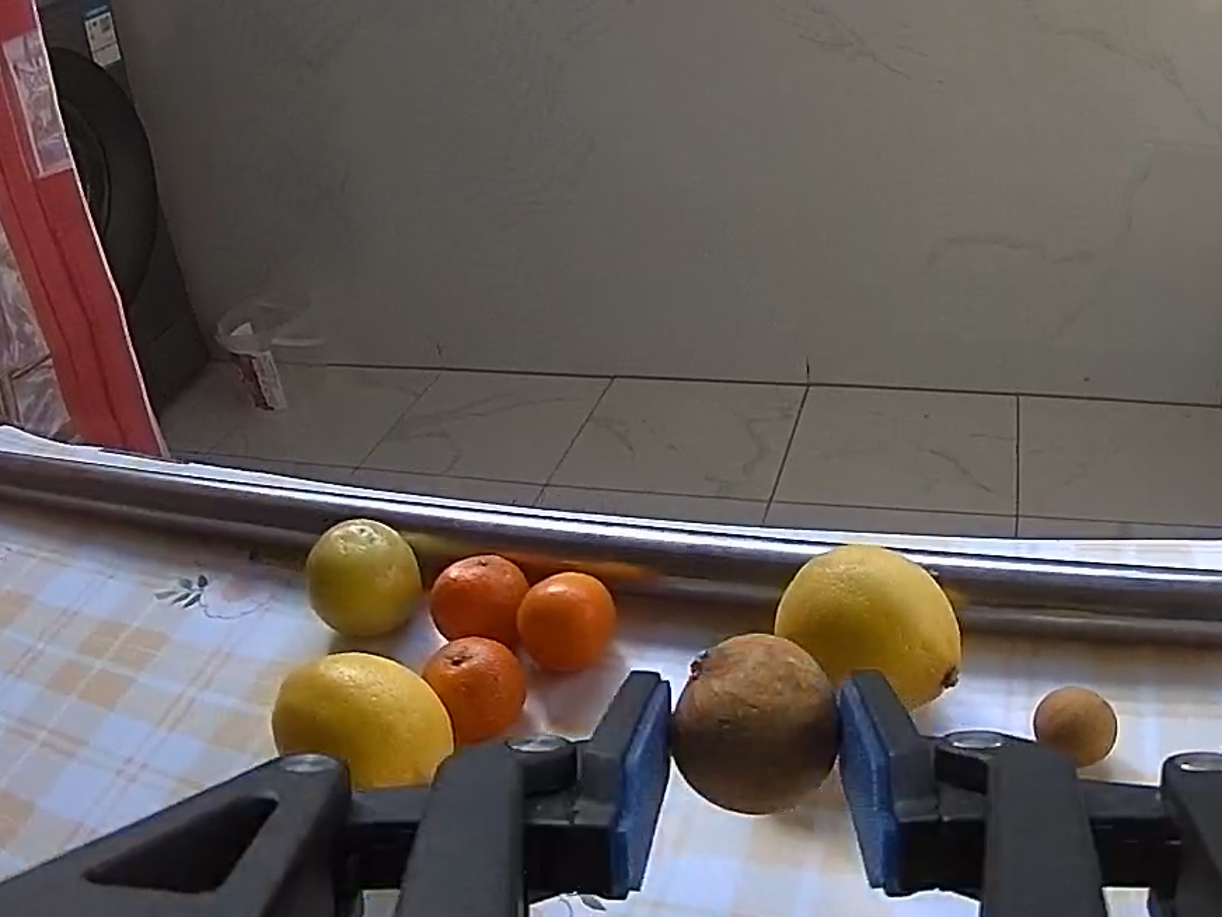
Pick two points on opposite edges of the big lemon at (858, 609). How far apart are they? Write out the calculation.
Real size: about 5.8 cm
Endpoints: (805, 564), (949, 685)
Size in pixels = sqrt((949 - 805)^2 + (685 - 564)^2) = 188 px
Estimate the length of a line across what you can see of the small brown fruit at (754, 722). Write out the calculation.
Real size: about 2.3 cm
Endpoints: (754, 634), (754, 813)
Size in pixels = 813 - 634 = 179 px
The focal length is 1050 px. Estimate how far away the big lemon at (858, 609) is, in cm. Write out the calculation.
Distance = focal length * real size / size in pixels = 1050 * 5.8 / 188 = 32.4 cm
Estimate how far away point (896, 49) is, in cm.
114.8
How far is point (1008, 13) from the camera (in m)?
1.095
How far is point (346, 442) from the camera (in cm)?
144.7
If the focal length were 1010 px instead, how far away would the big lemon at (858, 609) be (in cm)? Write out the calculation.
Distance = focal length * real size / size in pixels = 1010 * 5.8 / 188 = 31.2 cm
